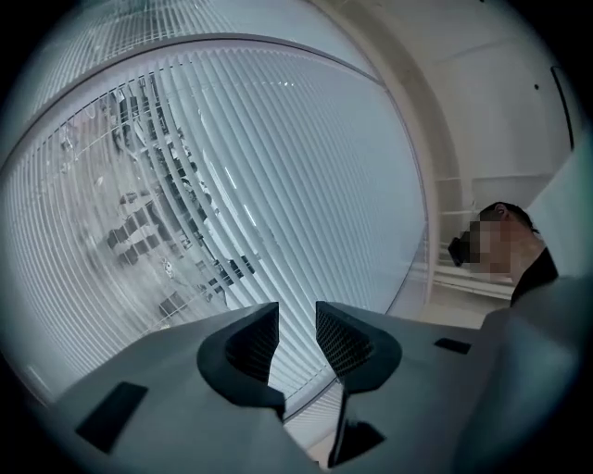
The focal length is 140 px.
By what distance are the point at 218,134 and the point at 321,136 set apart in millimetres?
220

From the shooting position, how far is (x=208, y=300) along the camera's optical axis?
0.195m

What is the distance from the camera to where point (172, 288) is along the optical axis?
16.6 cm

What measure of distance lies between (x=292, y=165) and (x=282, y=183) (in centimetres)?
4.5

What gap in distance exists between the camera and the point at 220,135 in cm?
18.3

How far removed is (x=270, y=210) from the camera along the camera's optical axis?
0.238 m

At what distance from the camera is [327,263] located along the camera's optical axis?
316mm

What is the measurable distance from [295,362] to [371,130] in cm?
77.0

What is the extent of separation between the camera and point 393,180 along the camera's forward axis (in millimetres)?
474

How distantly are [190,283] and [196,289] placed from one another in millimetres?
13

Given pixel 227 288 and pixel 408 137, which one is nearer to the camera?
pixel 227 288

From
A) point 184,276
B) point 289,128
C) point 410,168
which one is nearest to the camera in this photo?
point 184,276

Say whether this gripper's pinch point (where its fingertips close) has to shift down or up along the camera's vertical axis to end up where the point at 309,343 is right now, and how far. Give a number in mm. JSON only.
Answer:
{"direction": "down", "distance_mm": 226}

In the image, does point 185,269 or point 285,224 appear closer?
point 185,269

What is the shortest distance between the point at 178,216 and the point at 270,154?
0.597 ft

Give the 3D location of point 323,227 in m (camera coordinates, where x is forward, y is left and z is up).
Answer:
(0.301, -0.057, 0.019)

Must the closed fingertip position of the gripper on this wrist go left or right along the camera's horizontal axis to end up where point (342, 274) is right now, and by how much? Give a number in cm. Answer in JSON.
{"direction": "right", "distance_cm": 10.8}

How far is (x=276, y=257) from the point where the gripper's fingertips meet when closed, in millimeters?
150

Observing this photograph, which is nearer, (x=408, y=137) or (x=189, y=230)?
(x=189, y=230)

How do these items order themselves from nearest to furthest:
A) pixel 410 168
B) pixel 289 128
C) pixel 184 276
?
pixel 184 276 < pixel 289 128 < pixel 410 168

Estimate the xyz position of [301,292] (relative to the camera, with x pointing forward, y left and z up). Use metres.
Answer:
(0.286, -0.009, -0.120)

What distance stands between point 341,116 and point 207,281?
20.04 inches

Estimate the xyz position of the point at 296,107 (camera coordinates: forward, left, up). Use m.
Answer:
(0.245, 0.001, 0.285)

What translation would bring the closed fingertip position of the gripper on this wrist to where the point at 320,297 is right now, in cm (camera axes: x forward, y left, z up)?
(20.5, -4.6, -9.3)

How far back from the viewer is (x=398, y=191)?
19.83 inches

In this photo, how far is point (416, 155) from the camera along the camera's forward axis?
0.689 meters

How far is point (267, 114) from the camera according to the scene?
216 millimetres
